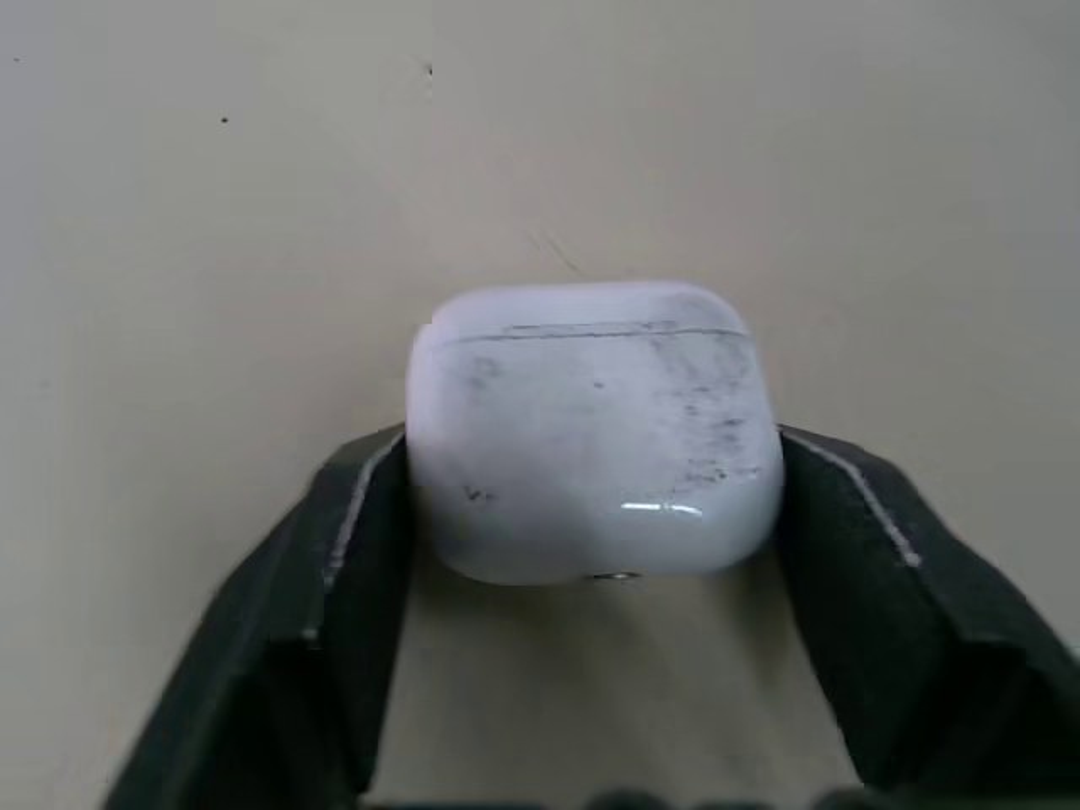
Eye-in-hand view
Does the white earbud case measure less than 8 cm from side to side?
yes
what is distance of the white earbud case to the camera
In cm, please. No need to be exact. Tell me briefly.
About 8 cm from the camera.
